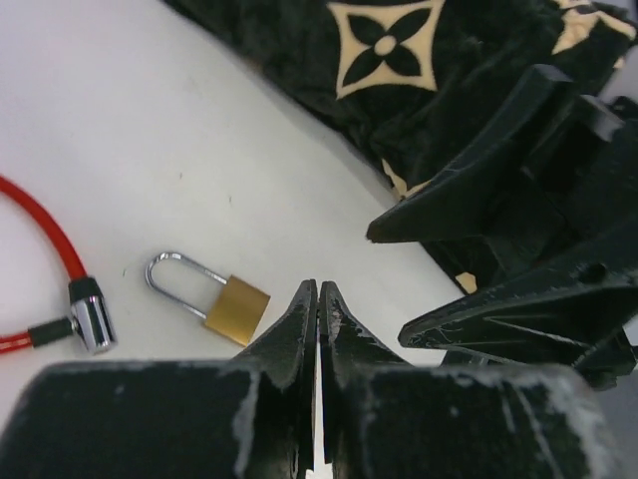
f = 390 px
Question: What is the longest measurement of the small brass padlock in cm?
Answer: 11.2

Question: Not the length, the width: how wide is the small brass padlock in cm?
Answer: 4.5

Question: camera to the small brass padlock distance pls
In cm, please.
Answer: 35.5

